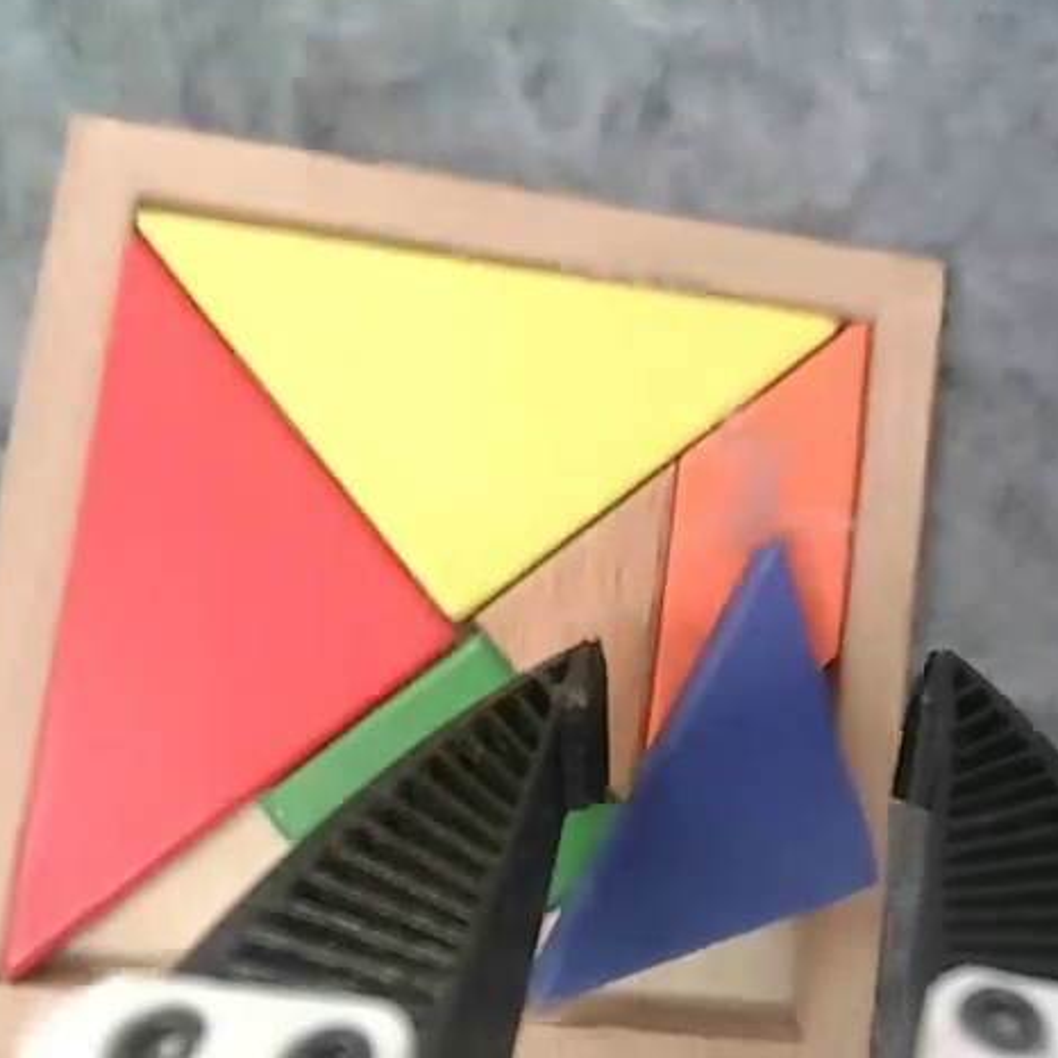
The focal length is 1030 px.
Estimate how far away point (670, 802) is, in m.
0.138
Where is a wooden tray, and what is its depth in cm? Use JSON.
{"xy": [511, 194], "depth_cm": 15.0}
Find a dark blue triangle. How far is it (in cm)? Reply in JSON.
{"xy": [727, 809], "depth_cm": 13.8}
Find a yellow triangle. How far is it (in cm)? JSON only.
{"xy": [489, 402], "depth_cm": 14.7}
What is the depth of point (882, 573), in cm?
15.3
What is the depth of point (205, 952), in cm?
7.8
